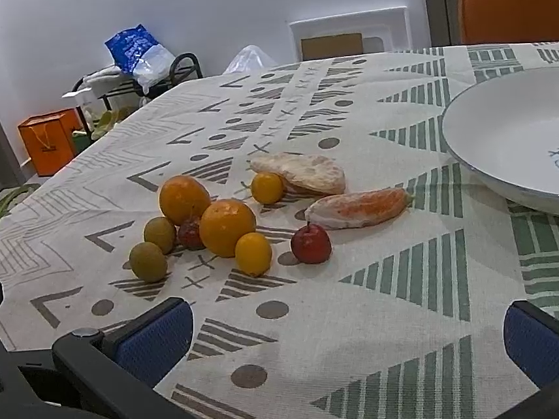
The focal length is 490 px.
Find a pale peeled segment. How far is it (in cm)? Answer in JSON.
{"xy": [319, 175], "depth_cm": 34.4}
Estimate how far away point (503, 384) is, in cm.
19.5
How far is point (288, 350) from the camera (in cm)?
23.7
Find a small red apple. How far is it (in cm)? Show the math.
Pixel: (311, 245)
Edges: (297, 230), (326, 259)
Apparent size = √((326 - 297)² + (259 - 230)²) = 41 px
Actual size ≈ 2.5 cm
Distance from the camera = focal length × actual size / apparent size = 490 × 2.5 / 41 = 29.9 cm
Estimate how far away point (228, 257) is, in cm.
31.9
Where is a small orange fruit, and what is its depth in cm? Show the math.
Pixel: (228, 218)
Edges: (207, 248), (243, 203)
Apparent size = √((243 - 207)² + (248 - 203)²) = 58 px
Actual size ≈ 3.8 cm
Distance from the camera = focal length × actual size / apparent size = 490 × 3.8 / 58 = 32.1 cm
